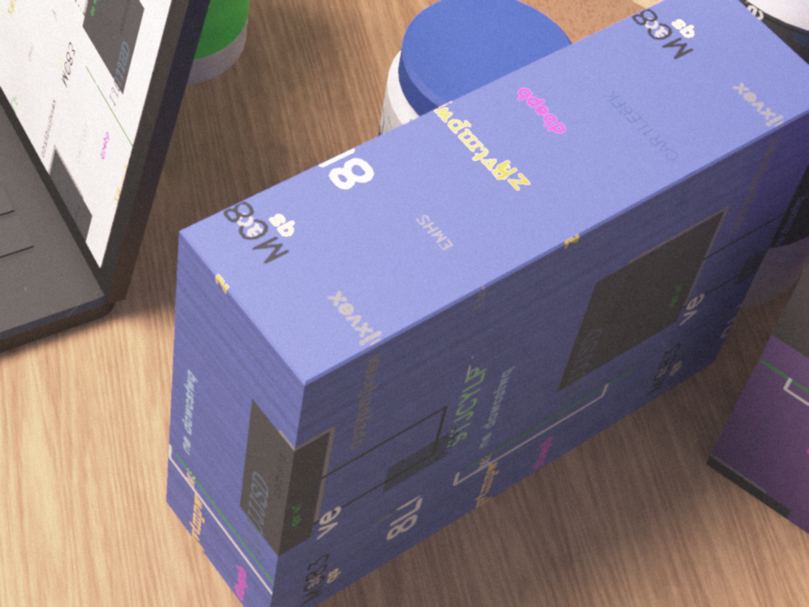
more remote of pixel [555, 262] and pixel [722, 437]: pixel [722, 437]
measured distance pixel [326, 346] to pixel [787, 255] (mm): 270
pixel [326, 346] compared to pixel [737, 244], nearer: pixel [326, 346]
Distance (pixel [2, 505], pixel [722, 437]) (mm): 261
pixel [787, 255] depth estimate (mm): 703
